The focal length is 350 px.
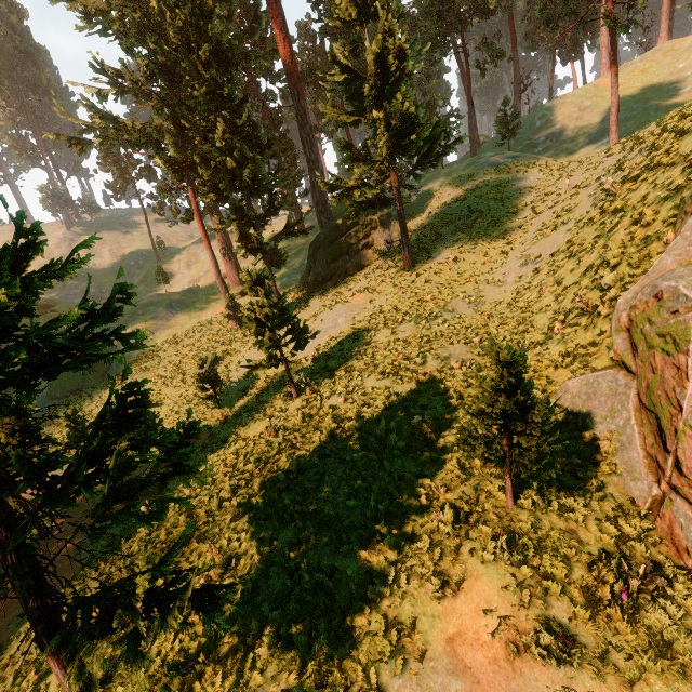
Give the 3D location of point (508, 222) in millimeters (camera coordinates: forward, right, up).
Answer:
(24125, 11346, 8632)

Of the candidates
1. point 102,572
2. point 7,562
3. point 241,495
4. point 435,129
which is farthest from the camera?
point 435,129

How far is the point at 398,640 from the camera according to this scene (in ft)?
20.2

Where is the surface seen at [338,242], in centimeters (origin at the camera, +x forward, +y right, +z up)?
(3025, -61, 903)

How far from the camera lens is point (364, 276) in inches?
1062

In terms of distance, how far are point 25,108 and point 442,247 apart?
9626 centimetres

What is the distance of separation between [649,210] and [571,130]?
138 ft

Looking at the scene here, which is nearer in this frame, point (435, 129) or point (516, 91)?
point (435, 129)

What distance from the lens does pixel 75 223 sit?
78.2 m

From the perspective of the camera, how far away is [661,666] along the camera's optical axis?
4.97 metres

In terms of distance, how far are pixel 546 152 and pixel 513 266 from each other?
3281 cm

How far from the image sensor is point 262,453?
13172 mm

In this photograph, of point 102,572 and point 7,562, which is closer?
point 7,562

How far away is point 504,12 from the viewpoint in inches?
2082

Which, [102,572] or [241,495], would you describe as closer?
[241,495]

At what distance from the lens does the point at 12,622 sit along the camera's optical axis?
12156 millimetres

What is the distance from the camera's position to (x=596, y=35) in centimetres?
6738

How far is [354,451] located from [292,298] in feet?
84.7

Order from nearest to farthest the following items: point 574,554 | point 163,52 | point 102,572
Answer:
point 574,554
point 102,572
point 163,52

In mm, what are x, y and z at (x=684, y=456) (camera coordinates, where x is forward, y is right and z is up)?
(5902, 5782, -1891)

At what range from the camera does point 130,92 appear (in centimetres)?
3716

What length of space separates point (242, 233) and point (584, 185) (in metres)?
22.0

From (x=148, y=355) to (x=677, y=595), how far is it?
36.1 meters
